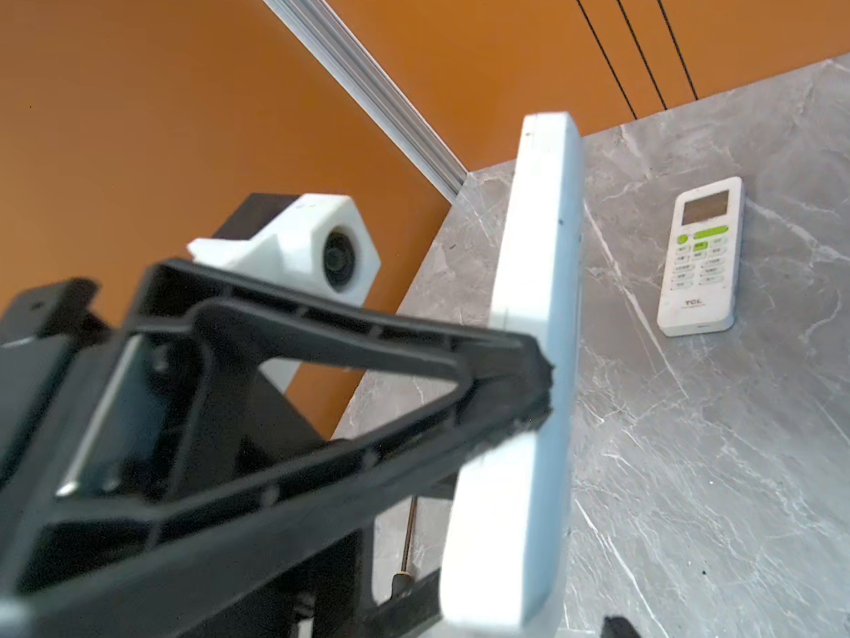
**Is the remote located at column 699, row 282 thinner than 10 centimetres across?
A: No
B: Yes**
B

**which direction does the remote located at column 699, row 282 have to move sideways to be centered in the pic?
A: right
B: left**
B

